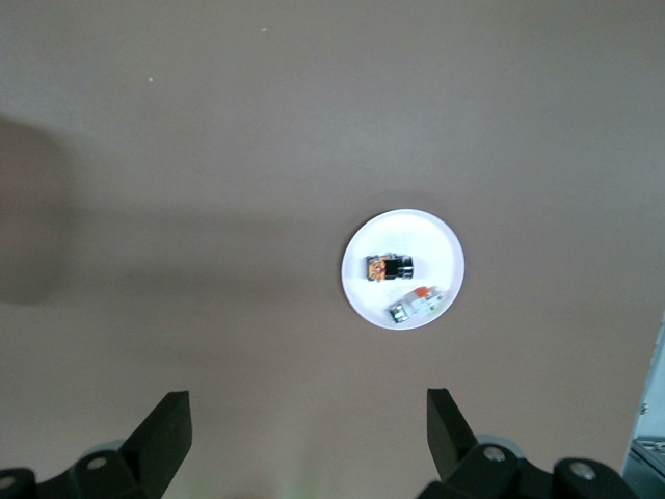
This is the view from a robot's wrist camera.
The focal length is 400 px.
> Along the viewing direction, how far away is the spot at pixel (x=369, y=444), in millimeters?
670 millimeters
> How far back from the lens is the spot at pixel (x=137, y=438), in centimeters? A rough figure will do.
12 centimeters
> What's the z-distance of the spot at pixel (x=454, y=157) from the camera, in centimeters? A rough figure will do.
59 centimeters
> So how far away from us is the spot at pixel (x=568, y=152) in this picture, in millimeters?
602 millimeters
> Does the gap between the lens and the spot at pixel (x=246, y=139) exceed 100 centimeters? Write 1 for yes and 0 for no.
0
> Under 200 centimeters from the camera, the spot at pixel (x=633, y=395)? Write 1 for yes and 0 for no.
1
